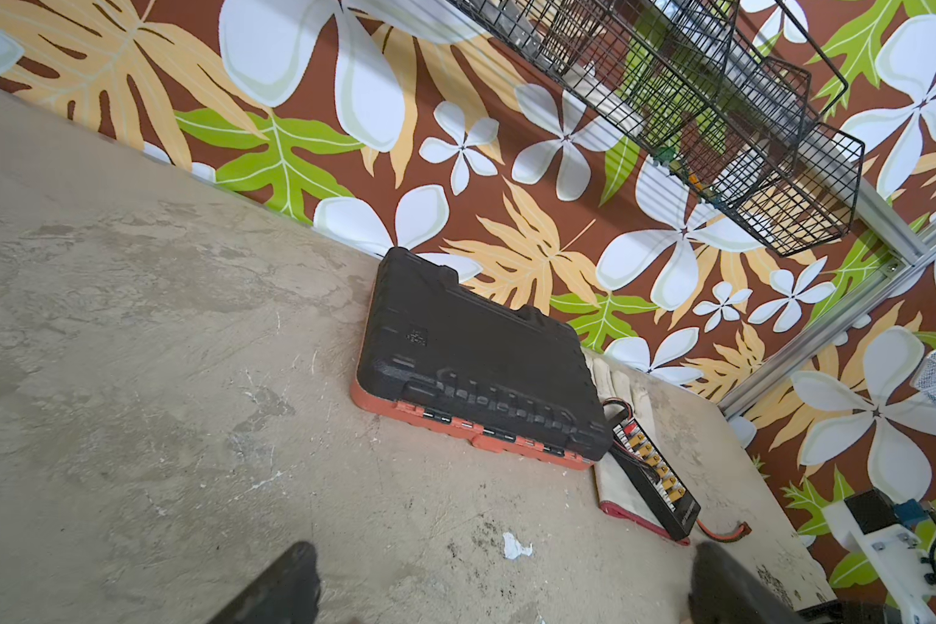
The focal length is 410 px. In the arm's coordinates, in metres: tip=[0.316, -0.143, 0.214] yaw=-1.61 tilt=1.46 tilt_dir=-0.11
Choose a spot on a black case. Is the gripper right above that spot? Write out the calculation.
Black case: pixel (485, 363)
Where the gripper would land: below the image
Offset right in the image ≈ 0.065 m
Offset up in the image ≈ 0.262 m
Image right, in the arm's axes = (cos(yaw), sin(yaw)) = (cos(-1.61), sin(-1.61)) = (-0.039, -0.999)
Image up, in the arm's axes = (-sin(yaw), cos(yaw)) = (0.999, -0.039)
Move = offset right × image right + offset up × image up = 0.065 × (-0.039, -0.999) + 0.262 × (0.999, -0.039) = (0.259, -0.075) m
Target = tip + move = (0.316, -0.143) + (0.259, -0.075) = (0.575, -0.218) m
Distance to move = √(0.259² + (-0.075)²) = 0.270 m
Lined up (within 0.02 m)? 0.270 ≥ 0.02, so no
